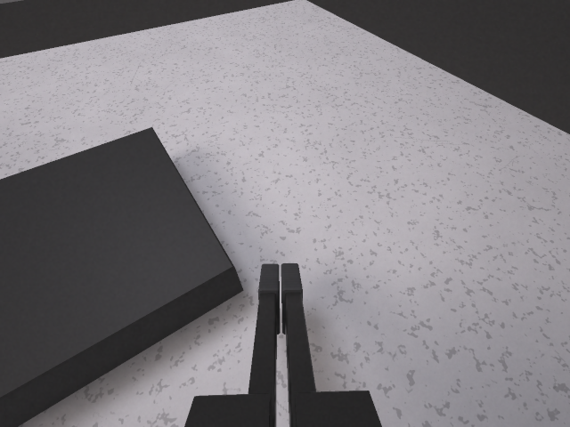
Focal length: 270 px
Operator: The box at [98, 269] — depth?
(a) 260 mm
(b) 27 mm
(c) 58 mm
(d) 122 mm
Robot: (d)
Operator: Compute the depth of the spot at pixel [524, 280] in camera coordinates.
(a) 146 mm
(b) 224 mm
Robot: (a)
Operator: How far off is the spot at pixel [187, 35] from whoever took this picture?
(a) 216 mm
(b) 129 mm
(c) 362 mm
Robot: (c)
